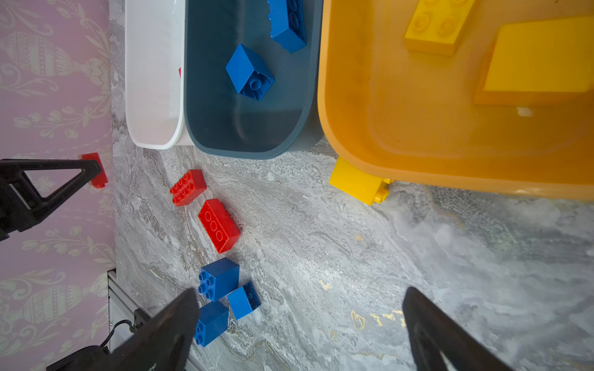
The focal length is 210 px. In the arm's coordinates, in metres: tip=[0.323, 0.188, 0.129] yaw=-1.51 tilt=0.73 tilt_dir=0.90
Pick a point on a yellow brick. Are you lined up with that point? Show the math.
Yellow brick: pixel (440, 17)
Going straight down, the gripper lands at: (367, 238)
Error right in the image ≈ 0.054 m
Error up in the image ≈ 0.149 m
Image right, in the arm's axes = (cos(yaw), sin(yaw)) = (cos(-1.51), sin(-1.51)) = (0.061, -0.998)
Image up, in the arm's axes = (-sin(yaw), cos(yaw)) = (0.998, 0.061)
Move = error right × image right + error up × image up = 0.054 × (0.061, -0.998) + 0.149 × (0.998, 0.061) = (0.152, -0.045) m
New position = tip + move = (0.323, 0.188) + (0.152, -0.045) = (0.475, 0.143) m
Length of the move = √(0.152² + (-0.045)²) = 0.159 m
Lined up (within 0.02 m)? 0.159 ≥ 0.02, so no
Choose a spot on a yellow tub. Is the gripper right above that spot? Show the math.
Yellow tub: pixel (405, 125)
Going straight down, the gripper lands at: (367, 238)
Error right in the image ≈ 0.032 m
Error up in the image ≈ 0.090 m
Image right, in the arm's axes = (cos(yaw), sin(yaw)) = (cos(-1.51), sin(-1.51)) = (0.061, -0.998)
Image up, in the arm's axes = (-sin(yaw), cos(yaw)) = (0.998, 0.061)
Move = error right × image right + error up × image up = 0.032 × (0.061, -0.998) + 0.090 × (0.998, 0.061) = (0.092, -0.026) m
New position = tip + move = (0.323, 0.188) + (0.092, -0.026) = (0.415, 0.162) m
Length of the move = √(0.092² + (-0.026)²) = 0.096 m
Lined up (within 0.02 m)? 0.096 ≥ 0.02, so no
